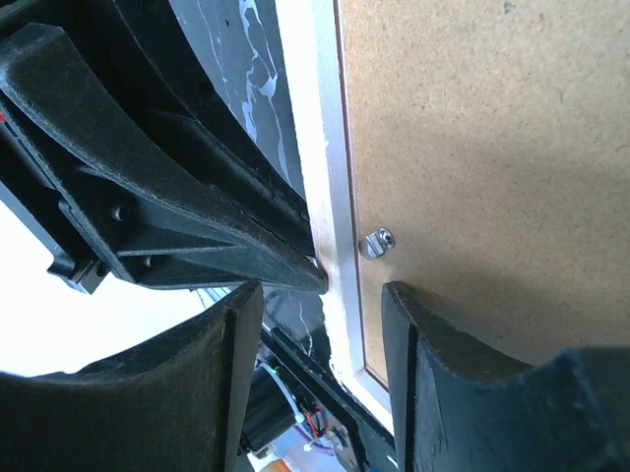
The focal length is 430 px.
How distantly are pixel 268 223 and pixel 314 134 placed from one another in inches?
2.17

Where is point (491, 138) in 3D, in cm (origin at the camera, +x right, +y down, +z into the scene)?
(3.7, -2.1, 8.7)

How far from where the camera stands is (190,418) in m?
0.08

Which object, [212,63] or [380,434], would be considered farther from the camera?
[380,434]

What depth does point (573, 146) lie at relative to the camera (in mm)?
74

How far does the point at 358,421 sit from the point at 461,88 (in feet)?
0.93

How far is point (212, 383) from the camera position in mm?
89

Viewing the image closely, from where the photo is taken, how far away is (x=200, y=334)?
0.10m

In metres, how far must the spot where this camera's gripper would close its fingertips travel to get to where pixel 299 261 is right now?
0.02

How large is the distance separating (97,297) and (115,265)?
48.9cm

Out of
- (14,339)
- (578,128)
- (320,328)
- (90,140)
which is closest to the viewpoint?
(578,128)

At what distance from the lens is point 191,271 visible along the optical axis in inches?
7.03

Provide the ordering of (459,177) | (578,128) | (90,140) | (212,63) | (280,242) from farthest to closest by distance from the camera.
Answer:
1. (212,63)
2. (280,242)
3. (90,140)
4. (459,177)
5. (578,128)

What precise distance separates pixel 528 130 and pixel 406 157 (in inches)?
1.45

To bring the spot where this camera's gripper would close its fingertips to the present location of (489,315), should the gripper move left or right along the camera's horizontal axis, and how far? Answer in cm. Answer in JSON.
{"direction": "right", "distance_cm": 4.6}

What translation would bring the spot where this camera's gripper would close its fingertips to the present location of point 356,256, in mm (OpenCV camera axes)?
(14, -12, 11)

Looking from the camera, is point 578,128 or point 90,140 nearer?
point 578,128

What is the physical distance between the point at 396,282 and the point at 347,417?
22.3 centimetres

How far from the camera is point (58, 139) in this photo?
11.7 cm

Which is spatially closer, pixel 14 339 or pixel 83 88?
pixel 83 88

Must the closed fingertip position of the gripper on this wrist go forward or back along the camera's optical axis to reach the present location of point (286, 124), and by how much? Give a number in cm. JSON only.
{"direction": "forward", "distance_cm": 3.1}

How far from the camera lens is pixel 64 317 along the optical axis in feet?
1.91

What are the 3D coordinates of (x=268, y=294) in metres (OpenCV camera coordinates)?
(-0.036, 0.046, 0.336)

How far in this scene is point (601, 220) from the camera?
2.98 inches

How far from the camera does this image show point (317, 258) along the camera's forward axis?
0.547 feet

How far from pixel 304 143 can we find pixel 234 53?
82 mm

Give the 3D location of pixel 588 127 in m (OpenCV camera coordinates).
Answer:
(0.047, -0.019, 0.070)
